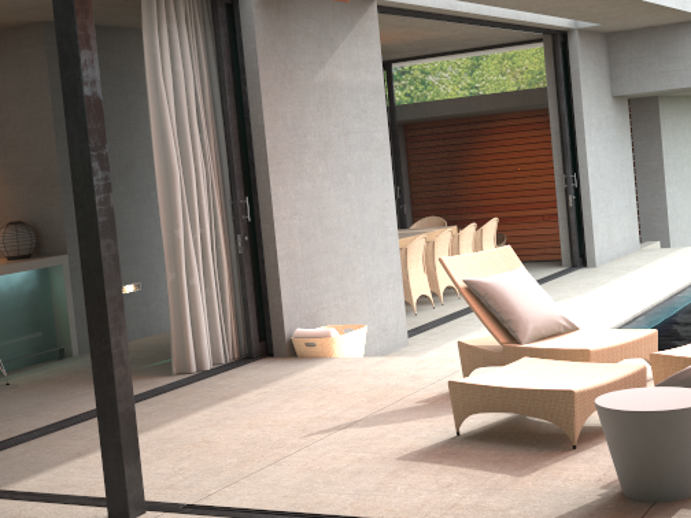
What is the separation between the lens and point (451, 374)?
27.0 feet

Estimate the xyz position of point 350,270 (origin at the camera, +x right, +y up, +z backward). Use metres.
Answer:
(0.04, -0.10, -10.59)

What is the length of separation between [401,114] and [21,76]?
9.73 meters

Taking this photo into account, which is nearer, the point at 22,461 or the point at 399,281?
the point at 22,461

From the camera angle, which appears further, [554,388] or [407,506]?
[554,388]

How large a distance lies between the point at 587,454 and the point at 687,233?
651 inches

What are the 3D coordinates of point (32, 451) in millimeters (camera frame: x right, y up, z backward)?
(-1825, -1122, -6995)

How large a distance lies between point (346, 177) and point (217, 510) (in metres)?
5.55

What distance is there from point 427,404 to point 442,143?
51.1 feet

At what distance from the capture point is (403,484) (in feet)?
18.4

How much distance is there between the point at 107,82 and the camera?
36.5 feet

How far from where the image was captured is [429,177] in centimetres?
2275

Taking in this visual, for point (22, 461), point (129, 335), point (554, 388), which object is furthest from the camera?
point (129, 335)

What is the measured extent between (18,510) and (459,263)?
3.39m

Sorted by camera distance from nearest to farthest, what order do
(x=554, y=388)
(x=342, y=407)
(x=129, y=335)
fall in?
(x=554, y=388) → (x=342, y=407) → (x=129, y=335)

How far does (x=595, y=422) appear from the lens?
6500 mm

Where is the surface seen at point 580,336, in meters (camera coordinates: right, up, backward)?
(1.46, -0.48, -7.66)

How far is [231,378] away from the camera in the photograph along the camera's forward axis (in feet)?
29.0

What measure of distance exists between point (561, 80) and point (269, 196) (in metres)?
8.16

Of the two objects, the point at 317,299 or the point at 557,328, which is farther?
the point at 317,299

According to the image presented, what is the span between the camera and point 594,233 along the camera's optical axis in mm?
16843

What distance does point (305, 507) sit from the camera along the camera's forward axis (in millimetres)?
5378

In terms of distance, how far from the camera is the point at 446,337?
11.8 m
